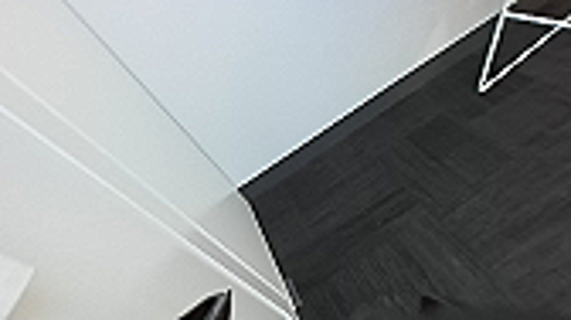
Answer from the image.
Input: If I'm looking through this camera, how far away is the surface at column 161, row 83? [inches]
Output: About 37.7 inches.
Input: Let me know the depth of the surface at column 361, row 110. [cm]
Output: About 134.6 centimeters.
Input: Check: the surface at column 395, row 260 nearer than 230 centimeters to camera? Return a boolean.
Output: True
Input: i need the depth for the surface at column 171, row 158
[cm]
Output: About 72.2 centimeters.
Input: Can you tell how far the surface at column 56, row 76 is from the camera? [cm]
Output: About 43.9 centimeters.
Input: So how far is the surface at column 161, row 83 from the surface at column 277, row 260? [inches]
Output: About 29.2 inches.
